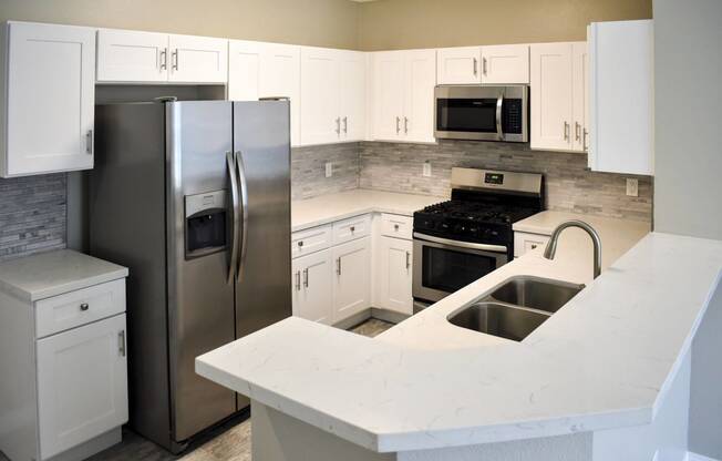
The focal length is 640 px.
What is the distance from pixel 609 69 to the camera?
264 cm

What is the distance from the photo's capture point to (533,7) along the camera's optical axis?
4.39 m

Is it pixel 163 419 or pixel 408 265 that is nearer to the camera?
pixel 163 419

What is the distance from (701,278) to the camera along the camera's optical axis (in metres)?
2.05

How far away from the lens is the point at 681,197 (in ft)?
8.38

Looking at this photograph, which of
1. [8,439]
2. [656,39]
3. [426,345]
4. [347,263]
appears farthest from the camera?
[347,263]

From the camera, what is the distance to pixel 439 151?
16.4 ft

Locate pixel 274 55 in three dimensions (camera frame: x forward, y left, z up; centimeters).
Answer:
(406, 55, 110)

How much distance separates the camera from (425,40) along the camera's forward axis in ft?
16.3

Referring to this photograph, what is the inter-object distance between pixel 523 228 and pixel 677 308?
217 cm

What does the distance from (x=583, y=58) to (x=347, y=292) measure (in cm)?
217

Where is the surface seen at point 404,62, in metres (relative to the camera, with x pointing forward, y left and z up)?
(4.68, -0.32, 1.22)

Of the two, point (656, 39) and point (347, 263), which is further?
point (347, 263)

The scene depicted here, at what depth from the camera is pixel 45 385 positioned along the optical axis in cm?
280

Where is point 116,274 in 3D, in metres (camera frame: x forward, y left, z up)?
(3.02, 1.15, -0.21)

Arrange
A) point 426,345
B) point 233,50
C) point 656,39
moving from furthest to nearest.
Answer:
point 233,50 > point 656,39 > point 426,345

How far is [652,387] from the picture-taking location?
1280 millimetres

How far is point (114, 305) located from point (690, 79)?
266 cm

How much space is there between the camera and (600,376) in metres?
1.34

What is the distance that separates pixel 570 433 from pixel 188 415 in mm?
2333

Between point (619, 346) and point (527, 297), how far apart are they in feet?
4.32

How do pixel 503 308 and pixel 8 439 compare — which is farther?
pixel 8 439

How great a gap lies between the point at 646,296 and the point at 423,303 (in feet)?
8.59
